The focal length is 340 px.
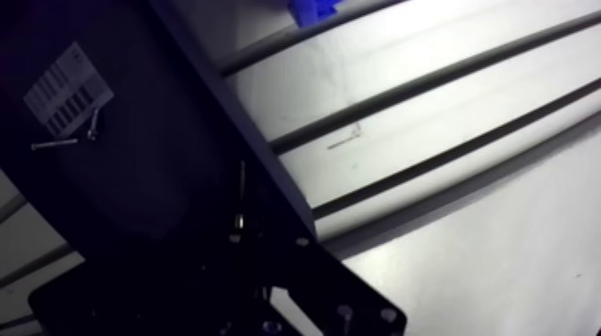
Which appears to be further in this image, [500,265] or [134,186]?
[500,265]

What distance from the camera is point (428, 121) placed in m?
0.179

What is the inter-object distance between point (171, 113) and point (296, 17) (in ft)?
0.267

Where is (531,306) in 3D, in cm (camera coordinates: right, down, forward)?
(24.9, 13.8, 28.1)

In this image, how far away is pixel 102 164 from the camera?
0.168m

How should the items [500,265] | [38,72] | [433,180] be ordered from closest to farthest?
[38,72] < [433,180] < [500,265]

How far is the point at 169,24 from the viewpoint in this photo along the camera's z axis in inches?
4.74

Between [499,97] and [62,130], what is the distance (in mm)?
250

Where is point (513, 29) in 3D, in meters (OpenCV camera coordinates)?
(0.122, -0.084, 0.152)

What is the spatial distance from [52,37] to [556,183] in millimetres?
331

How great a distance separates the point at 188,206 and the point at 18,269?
7.56 inches

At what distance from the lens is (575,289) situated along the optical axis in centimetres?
28.4

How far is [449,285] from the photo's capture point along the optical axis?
23.9 cm

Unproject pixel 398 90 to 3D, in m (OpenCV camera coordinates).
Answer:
(0.055, -0.047, 0.175)

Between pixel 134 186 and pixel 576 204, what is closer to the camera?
pixel 134 186

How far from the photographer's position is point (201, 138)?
6.57 inches

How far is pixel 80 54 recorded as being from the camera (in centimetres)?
13.6

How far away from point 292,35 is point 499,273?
24.2 cm

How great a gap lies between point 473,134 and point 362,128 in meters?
0.071

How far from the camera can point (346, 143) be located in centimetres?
18.2

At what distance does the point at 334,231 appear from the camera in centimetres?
21.4

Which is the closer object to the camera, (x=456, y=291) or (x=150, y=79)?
(x=150, y=79)

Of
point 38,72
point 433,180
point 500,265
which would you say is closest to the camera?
point 38,72
